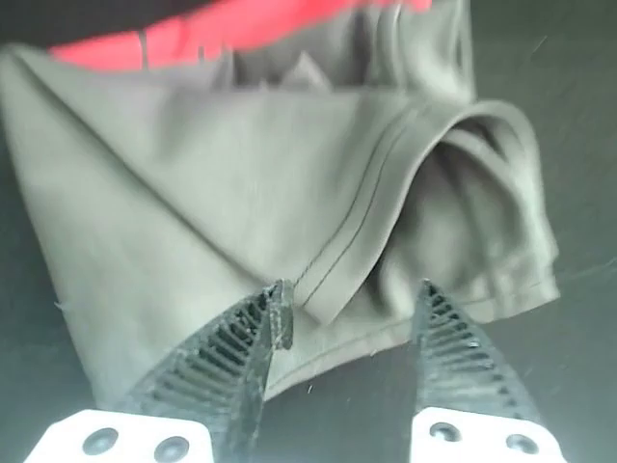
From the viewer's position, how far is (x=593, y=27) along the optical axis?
295 millimetres

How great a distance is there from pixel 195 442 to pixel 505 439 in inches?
1.77

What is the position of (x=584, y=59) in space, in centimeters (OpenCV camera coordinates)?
(17.6, -11.6, 29.2)

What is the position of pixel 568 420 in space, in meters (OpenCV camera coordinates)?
(0.157, 0.121, 0.279)

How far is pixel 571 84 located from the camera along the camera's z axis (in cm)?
28.9

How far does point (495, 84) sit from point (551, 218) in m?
0.09

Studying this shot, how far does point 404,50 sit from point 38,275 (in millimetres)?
233

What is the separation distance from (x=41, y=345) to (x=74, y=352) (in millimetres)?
17

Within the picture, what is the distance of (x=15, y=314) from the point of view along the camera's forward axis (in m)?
0.23

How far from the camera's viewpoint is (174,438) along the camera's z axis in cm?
6.3

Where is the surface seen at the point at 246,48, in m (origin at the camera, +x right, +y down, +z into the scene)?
(-0.044, -0.105, 0.250)

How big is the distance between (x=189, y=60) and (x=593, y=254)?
0.28 meters

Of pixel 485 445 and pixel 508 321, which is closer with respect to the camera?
pixel 485 445

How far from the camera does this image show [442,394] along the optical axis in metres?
0.07

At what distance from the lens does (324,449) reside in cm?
25.1

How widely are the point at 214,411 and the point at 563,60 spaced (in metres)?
0.32

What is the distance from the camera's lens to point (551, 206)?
0.922 feet

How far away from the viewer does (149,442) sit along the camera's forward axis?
0.06 m

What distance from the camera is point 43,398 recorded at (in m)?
0.23

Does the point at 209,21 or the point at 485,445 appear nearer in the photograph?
the point at 485,445
